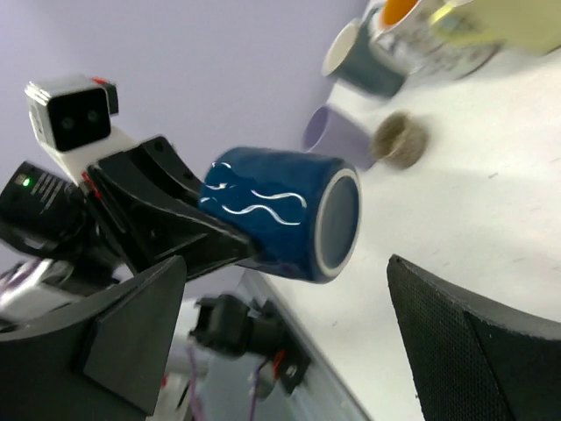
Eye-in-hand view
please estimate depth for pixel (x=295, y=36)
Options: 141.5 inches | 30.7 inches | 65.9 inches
30.7 inches

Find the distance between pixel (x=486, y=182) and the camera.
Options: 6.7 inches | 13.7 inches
13.7 inches

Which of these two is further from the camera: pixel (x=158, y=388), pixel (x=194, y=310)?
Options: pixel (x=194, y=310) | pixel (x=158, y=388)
pixel (x=194, y=310)

